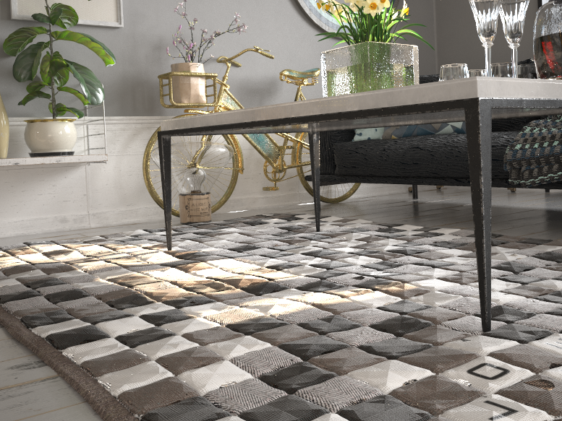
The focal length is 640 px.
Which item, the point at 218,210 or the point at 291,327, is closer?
the point at 291,327

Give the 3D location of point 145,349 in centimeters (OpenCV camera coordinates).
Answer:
(-25, 26, 123)

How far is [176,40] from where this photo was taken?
3661mm

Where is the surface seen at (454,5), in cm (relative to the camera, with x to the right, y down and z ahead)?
(134, -158, 479)

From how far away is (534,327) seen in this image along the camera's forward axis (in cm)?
122

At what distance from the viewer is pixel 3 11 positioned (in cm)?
320

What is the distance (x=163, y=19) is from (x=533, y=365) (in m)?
3.18

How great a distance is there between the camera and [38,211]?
133 inches

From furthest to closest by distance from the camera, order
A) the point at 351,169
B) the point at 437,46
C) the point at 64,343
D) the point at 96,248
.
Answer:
the point at 437,46, the point at 351,169, the point at 96,248, the point at 64,343

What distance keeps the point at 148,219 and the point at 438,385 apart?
2.90 m

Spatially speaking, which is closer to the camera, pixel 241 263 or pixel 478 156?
pixel 478 156

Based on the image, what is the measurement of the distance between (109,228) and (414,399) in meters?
2.73

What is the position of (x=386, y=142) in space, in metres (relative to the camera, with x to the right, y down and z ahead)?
(0.55, -0.35, 3.29)

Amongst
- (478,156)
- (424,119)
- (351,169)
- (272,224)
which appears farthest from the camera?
(351,169)

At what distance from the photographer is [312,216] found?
331 cm

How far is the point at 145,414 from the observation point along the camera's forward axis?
0.95 meters

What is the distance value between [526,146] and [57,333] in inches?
73.8

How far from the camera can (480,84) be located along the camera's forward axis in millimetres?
1180

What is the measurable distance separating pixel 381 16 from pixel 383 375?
4.11 ft

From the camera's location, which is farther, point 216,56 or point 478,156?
point 216,56

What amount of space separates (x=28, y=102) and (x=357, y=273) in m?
2.24

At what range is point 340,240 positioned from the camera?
8.18ft

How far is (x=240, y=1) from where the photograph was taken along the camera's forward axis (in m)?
3.96
